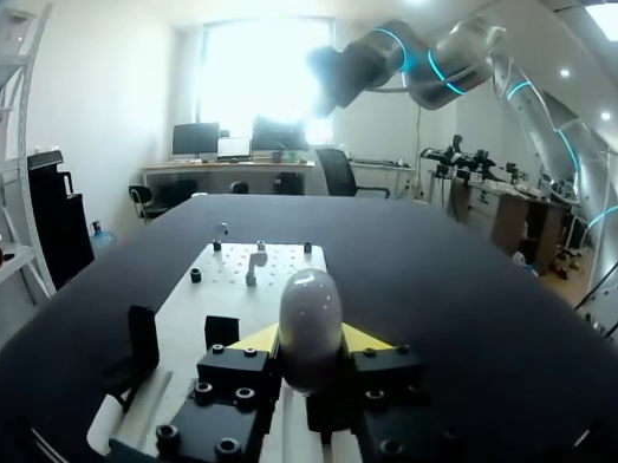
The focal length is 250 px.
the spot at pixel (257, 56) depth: 2.3 metres
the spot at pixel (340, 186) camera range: 1.8 metres
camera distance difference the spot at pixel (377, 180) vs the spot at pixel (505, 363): 2.4 metres
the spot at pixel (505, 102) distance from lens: 2.2 metres
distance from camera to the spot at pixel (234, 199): 0.6 metres
